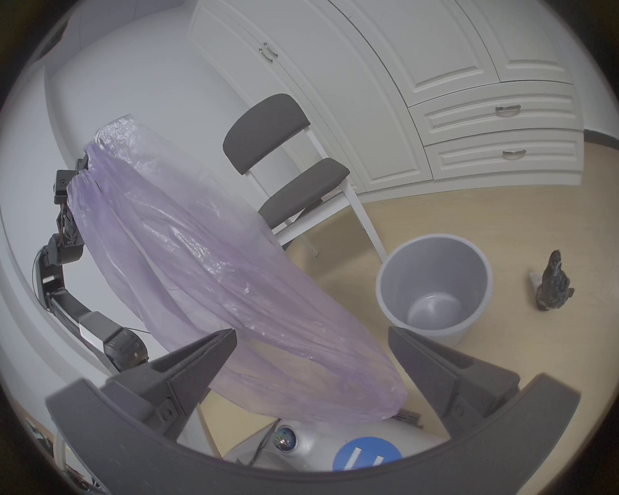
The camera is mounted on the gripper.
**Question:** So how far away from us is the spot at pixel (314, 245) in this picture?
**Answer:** 110.3 cm.

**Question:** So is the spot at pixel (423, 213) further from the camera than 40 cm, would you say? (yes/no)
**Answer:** Yes.

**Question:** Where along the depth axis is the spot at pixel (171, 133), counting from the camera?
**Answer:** 72.6 cm.

